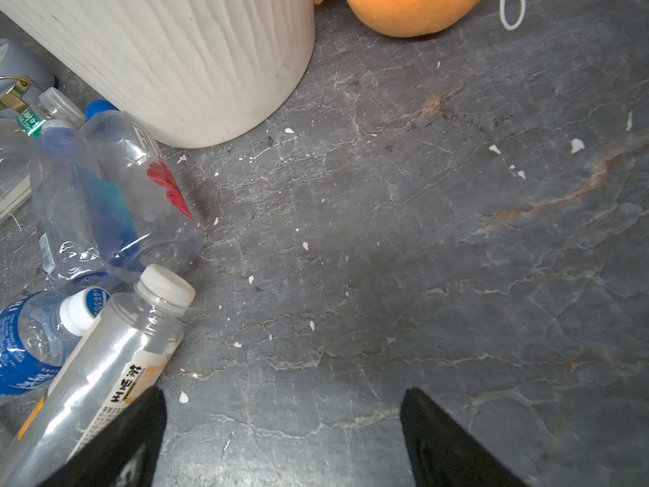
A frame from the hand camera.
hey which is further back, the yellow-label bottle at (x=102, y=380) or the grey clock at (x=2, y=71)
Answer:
the grey clock
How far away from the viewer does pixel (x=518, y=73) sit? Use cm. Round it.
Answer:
The depth is 23 cm.
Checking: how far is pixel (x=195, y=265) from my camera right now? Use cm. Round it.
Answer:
22 cm or so.
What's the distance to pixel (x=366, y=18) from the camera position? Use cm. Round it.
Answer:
Roughly 22 cm from the viewpoint.
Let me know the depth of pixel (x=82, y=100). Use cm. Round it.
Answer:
30 cm or so.
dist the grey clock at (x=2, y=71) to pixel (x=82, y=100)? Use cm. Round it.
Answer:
I get 8 cm.
